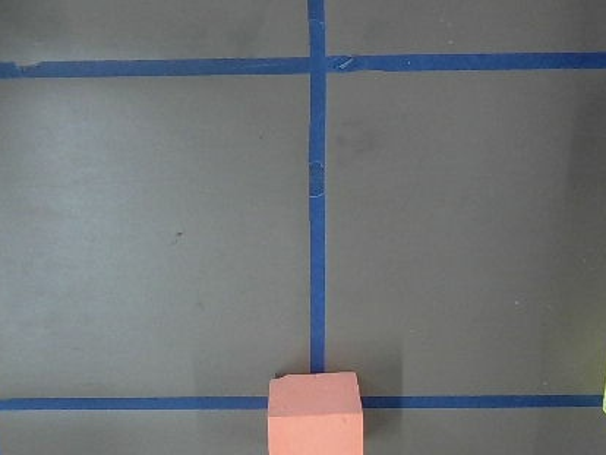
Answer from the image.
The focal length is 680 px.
(1) At what distance from the camera does the spot at pixel (306, 417) appear?
A. 0.89 m B. 0.43 m
Solution: B
(2) How far off is the spot at pixel (546, 192) from whoever took this picture?
A. 0.66 m B. 0.96 m C. 0.31 m D. 0.45 m
Solution: D
(3) How far would I have to move to get from the spot at pixel (25, 37) to the spot at pixel (517, 128) in a straight line?
A. 0.32 m B. 0.21 m
Solution: A
(4) Please report the distance between the lens and the spot at pixel (283, 369).
A. 0.49 m B. 0.26 m
Solution: A
(5) Work out how far the spot at pixel (390, 435) is from the camera's viewpoint.
A. 1.74 m B. 0.94 m C. 0.50 m
Solution: C
(6) Which of the spot at pixel (404, 426) and the spot at pixel (25, 37) is the camera farther from?
A. the spot at pixel (404, 426) B. the spot at pixel (25, 37)
Solution: A
(7) distance from camera to the spot at pixel (517, 128)?
A. 0.74 m B. 1.26 m C. 0.44 m
Solution: C
